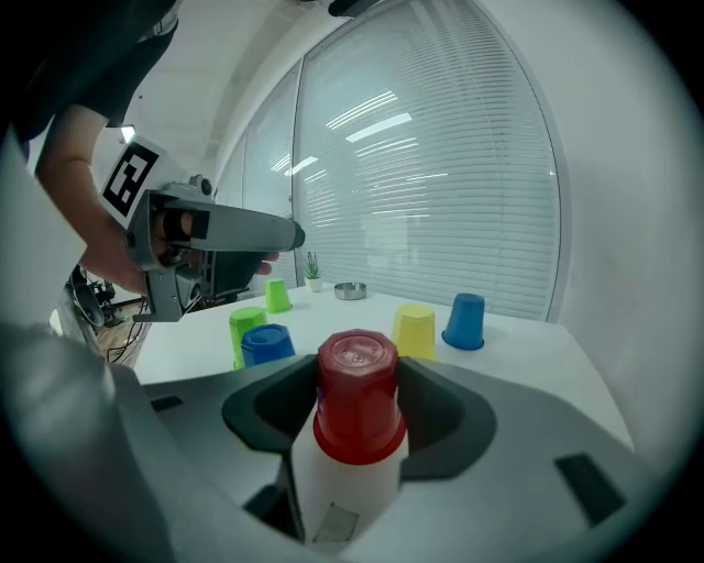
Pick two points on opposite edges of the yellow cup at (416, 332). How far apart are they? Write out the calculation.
Real span ≈ 5.0 cm
Edges: (393, 332), (435, 332)
Span in pixels = 435 - 393 = 42 px
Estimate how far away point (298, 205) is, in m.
0.804
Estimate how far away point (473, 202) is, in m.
0.365
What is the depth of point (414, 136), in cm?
41.1
